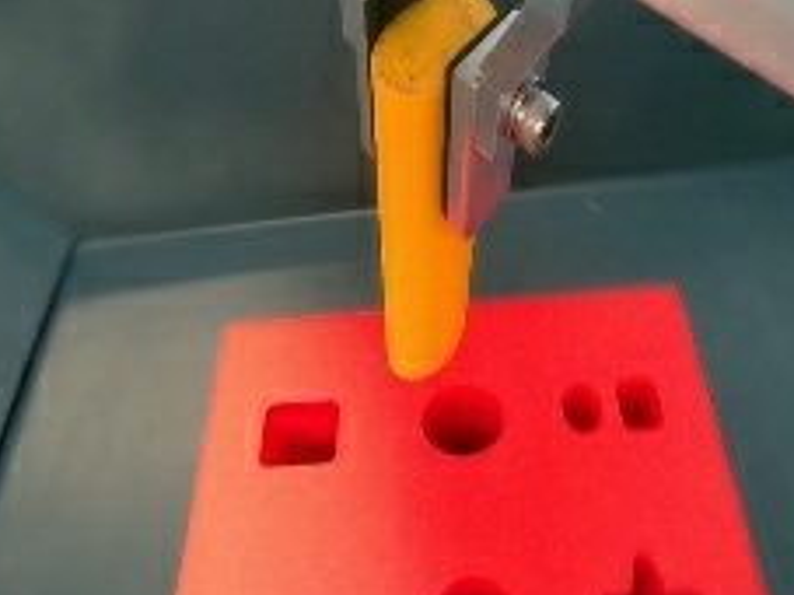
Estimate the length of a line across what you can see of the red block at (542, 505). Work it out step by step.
Real size ≈ 22.9 cm
Edges: (194, 505), (739, 505)
Size in pixels = 739 − 194 = 545 px
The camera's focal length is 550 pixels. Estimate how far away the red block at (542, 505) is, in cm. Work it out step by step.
Depth = focal length × real size / size in pixels = 550 × 22.9 / 545 = 23.1 cm
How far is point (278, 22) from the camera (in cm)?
32.0
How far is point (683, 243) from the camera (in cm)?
34.1
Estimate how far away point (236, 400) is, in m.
0.264
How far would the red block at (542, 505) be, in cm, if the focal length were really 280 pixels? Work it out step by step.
Depth = focal length × real size / size in pixels = 280 × 22.9 / 545 = 11.8 cm
